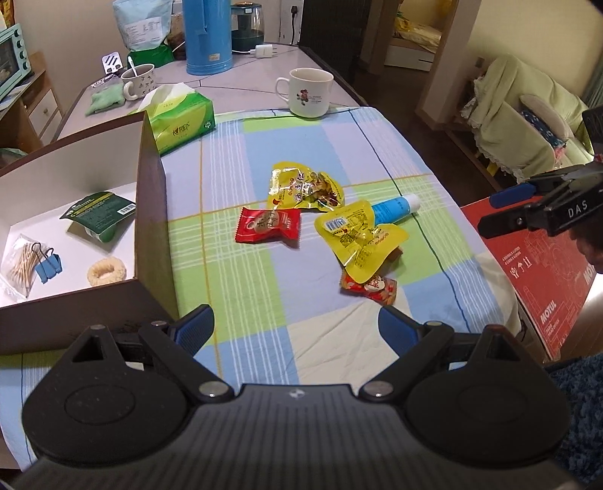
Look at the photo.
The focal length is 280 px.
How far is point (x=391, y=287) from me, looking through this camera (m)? 0.316 m, roughly.
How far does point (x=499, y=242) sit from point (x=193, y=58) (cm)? It's about 88.6 cm.
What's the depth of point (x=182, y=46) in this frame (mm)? 660 mm, roughly.
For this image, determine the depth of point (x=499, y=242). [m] That's 0.518 m.
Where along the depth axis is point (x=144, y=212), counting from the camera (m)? I'd say 0.232 m.
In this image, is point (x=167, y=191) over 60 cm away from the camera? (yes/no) No.
